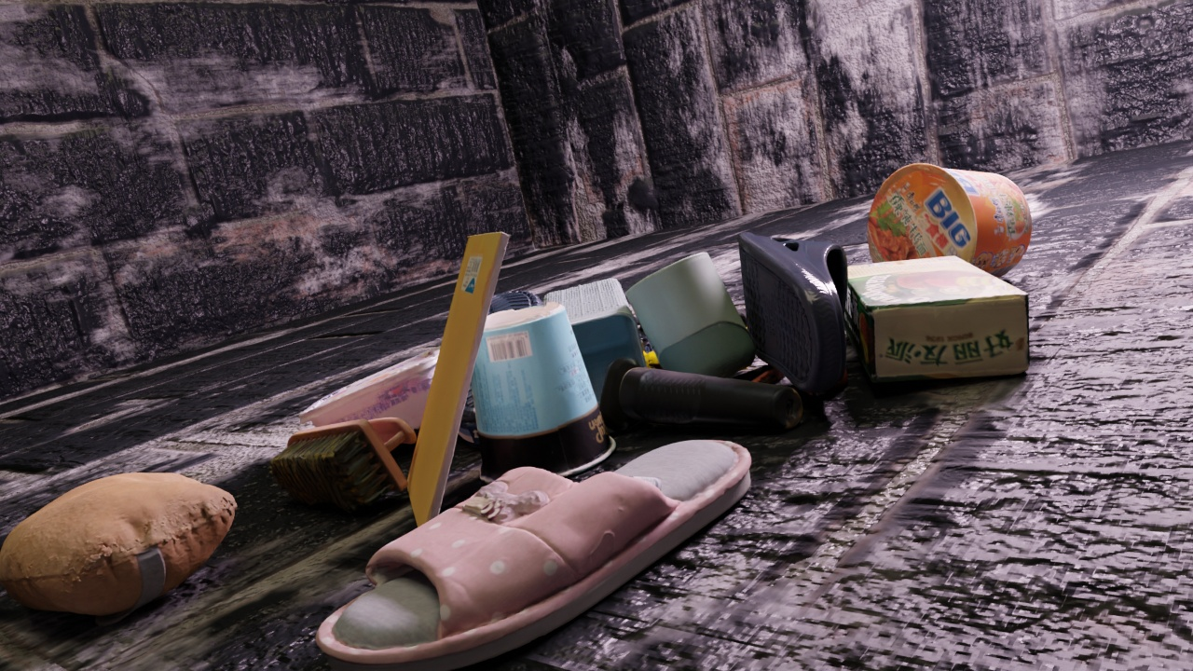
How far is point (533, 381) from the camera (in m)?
0.608
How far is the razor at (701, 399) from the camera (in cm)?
66.7
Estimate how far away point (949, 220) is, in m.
0.899
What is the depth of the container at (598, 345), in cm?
82.1
